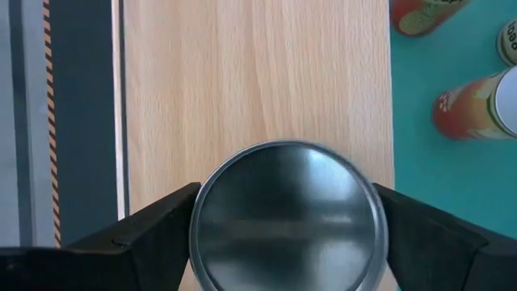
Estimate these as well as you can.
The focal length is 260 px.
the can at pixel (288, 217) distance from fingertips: 0.017 m
